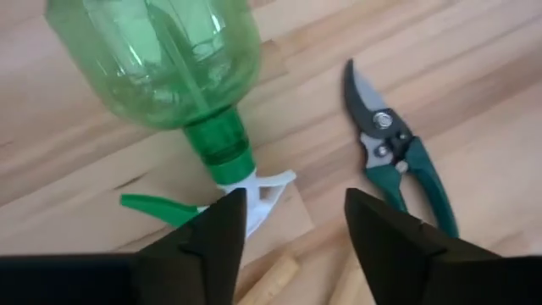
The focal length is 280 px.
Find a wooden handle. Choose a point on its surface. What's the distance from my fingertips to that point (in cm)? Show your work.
Where the fingertips would meet: at (298, 202), depth ~ 11.0 cm
Wooden handle: at (351, 283), depth ~ 19.5 cm
Ahead = object depth - fingertip depth = 19.5 - 11.0 = 8.5 cm
Right of the fingertips ~ 4.5 cm
Down from the fingertips ~ 7.3 cm
Straight-line distance = sqrt(ahead**2 + right**2 + down**2) = sqrt(8.5**2 + 4.5**2 + 7.3**2) = 12.1 cm
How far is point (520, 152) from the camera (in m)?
0.23
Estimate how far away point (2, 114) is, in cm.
16.8
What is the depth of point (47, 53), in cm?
16.9
